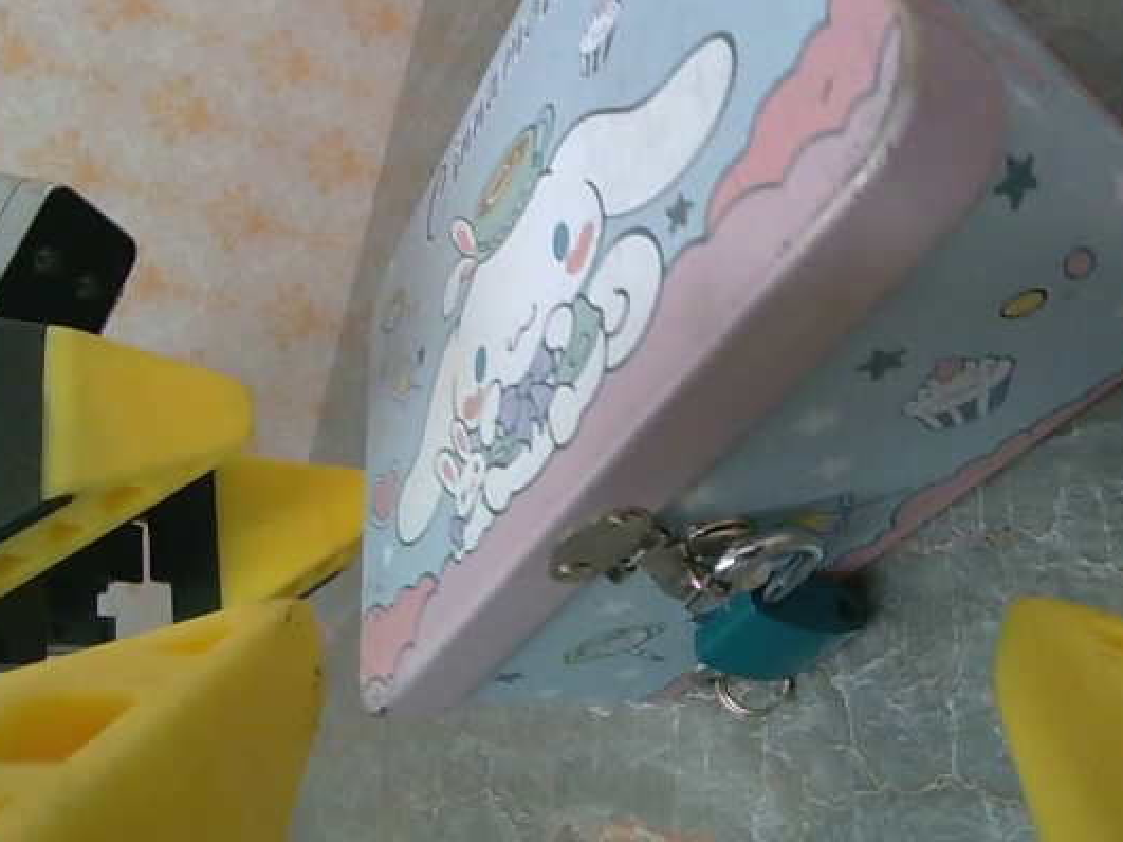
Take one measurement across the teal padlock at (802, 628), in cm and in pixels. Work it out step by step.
True size ≈ 3.6 cm
Edge pixels: (694, 653), (872, 613)
Apparent size = √((872 - 694)² + (653 - 613)²) = 182 px
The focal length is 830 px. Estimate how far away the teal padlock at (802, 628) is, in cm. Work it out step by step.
Distance = focal length × true size / apparent size = 830 × 3.6 / 182 = 16.4 cm
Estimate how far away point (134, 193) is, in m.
0.652
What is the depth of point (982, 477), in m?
0.145
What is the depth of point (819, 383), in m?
0.110
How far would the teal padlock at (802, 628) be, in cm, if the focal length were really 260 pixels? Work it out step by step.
Distance = focal length × true size / apparent size = 260 × 3.6 / 182 = 5.1 cm
